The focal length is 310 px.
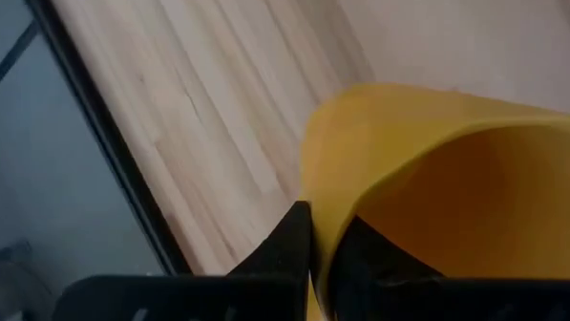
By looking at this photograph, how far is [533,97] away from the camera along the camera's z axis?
19.8 cm

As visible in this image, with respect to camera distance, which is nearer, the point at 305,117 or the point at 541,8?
the point at 541,8

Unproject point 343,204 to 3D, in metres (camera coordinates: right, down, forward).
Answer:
(0.015, 0.012, 0.080)

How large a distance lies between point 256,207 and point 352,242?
0.769 ft

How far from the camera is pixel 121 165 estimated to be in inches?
13.77

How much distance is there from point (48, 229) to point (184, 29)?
360 mm

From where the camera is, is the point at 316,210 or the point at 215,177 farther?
the point at 215,177

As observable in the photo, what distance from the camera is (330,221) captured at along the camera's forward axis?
0.280 feet

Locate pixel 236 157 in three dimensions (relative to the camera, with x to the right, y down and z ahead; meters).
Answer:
(-0.047, -0.003, 0.303)

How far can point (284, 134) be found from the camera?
0.28m

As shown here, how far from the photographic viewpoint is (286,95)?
27.0cm

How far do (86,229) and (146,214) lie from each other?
4.79 inches

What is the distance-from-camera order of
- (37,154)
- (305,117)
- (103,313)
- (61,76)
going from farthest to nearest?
(37,154) → (61,76) → (305,117) → (103,313)

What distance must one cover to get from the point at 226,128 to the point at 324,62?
0.11m

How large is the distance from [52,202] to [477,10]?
524 mm

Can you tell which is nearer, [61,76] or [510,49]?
[510,49]

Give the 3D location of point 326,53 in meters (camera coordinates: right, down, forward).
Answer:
(0.033, -0.087, 0.250)

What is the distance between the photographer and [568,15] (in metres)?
0.18

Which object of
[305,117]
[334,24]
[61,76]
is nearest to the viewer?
[334,24]

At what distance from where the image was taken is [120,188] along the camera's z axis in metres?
0.35

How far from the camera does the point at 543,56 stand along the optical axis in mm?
192

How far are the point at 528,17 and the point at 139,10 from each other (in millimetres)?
337

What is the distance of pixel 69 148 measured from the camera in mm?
387
